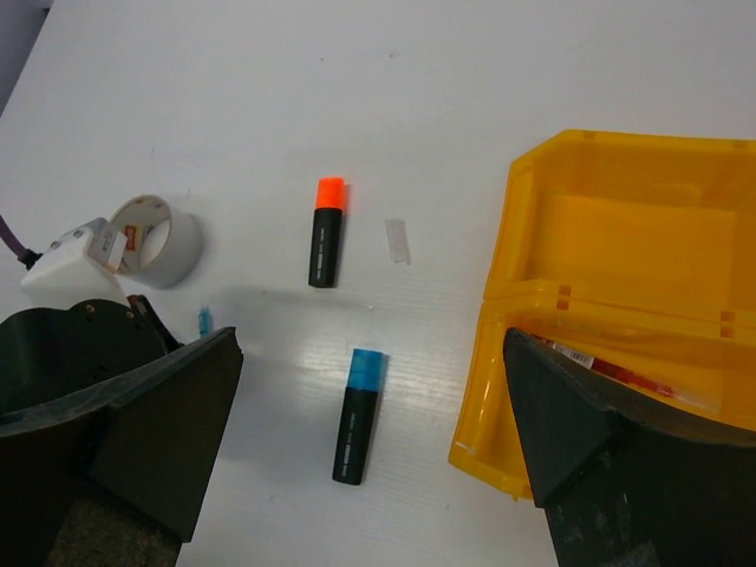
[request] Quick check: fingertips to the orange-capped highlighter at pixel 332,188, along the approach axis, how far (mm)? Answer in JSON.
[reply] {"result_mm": 263}
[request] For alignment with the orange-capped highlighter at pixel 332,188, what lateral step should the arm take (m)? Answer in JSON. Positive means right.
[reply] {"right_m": -0.048}
